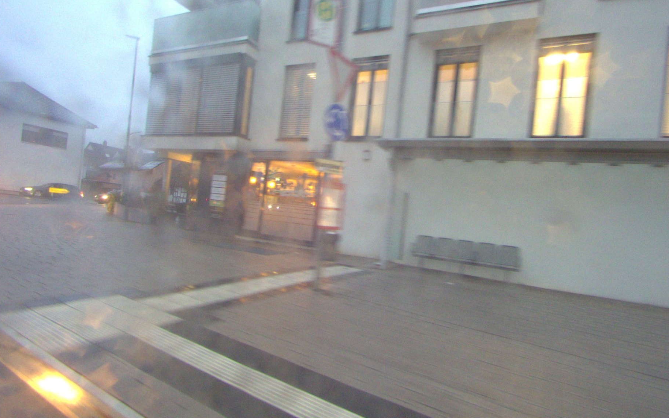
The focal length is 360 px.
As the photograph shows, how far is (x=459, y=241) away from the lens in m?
9.41

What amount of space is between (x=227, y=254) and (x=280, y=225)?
3879 millimetres

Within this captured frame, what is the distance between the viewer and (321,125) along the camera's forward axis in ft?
18.4

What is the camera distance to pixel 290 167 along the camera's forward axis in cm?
1213

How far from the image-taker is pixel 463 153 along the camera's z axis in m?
8.04

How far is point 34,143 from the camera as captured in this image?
1397 inches

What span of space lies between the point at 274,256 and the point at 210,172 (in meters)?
5.80

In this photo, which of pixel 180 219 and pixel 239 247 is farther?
pixel 180 219

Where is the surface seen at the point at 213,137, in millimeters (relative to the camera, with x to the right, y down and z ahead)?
(-4193, -2392, 12609)

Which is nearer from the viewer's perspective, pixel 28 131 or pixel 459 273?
pixel 459 273

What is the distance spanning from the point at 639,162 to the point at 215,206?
1196 centimetres

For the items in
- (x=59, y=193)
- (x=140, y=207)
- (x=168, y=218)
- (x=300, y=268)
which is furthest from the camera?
(x=59, y=193)

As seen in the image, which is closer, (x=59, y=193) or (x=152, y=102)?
(x=152, y=102)

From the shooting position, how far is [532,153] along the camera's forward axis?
7447 mm

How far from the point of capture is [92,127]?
39334 millimetres

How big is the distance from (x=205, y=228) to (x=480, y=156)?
32.5 ft

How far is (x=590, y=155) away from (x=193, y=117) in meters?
12.1

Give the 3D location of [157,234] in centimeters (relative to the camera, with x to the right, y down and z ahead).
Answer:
(-553, 78, 1126)

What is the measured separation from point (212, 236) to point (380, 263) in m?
6.45

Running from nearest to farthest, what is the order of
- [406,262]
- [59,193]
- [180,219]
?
[406,262], [180,219], [59,193]

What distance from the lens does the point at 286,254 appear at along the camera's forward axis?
9.64m

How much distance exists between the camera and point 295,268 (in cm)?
755

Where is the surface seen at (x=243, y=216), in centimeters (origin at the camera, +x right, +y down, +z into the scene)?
(-327, 26, 1293)
